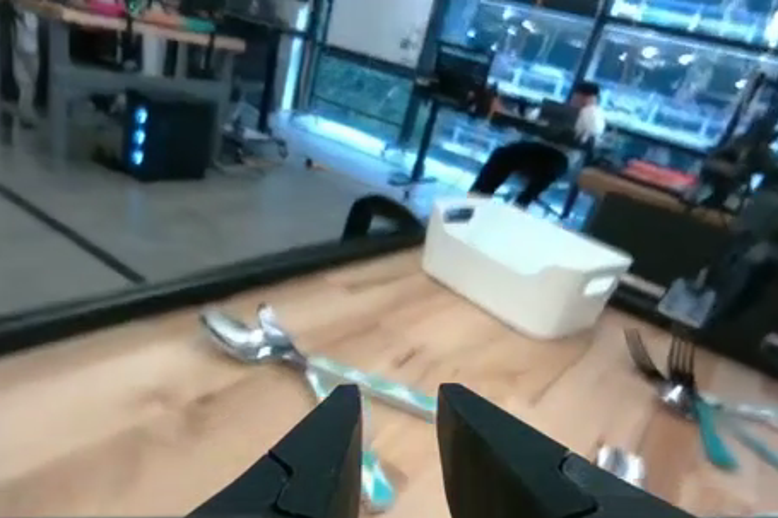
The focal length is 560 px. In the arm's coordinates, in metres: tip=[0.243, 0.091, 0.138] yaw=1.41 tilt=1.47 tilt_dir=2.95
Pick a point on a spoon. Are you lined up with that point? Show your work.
Spoon: pixel (245, 335)
Where the gripper would land if lowered straight down: below the image
Gap right in the image ≈ -0.051 m
Gap up in the image ≈ 0.255 m
Image right, in the arm's axes = (cos(yaw), sin(yaw)) = (cos(1.41), sin(1.41)) = (0.160, 0.987)
Image up, in the arm's axes = (-sin(yaw), cos(yaw)) = (-0.987, 0.160)
Move = gap right × image right + gap up × image up = -0.051 × (0.160, 0.987) + 0.255 × (-0.987, 0.160) = (-0.260, -0.010) m
Goal = tip + move = (0.243, 0.091) + (-0.260, -0.010) = (-0.017, 0.081) m
Length of the move = √((-0.260)² + (-0.010)²) = 0.260 m
Lined up (within 0.02 m)? 0.260 ≥ 0.02, so no
